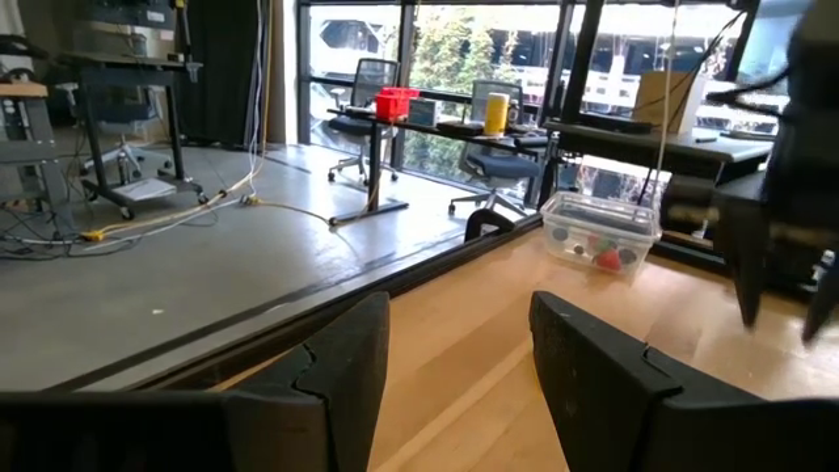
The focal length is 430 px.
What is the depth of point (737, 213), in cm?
31.4
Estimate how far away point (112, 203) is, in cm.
294.8
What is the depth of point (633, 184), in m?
1.06
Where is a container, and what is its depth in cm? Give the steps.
Pixel: (601, 231)
Opposite edges: (543, 217), (650, 245)
Size in the image = sqrt((650 - 543)^2 + (245 - 217)^2) = 111 px
Real size ≈ 14.8 cm
Depth = focal length * real size / size in the image = 430 * 14.8 / 111 = 57.3 cm
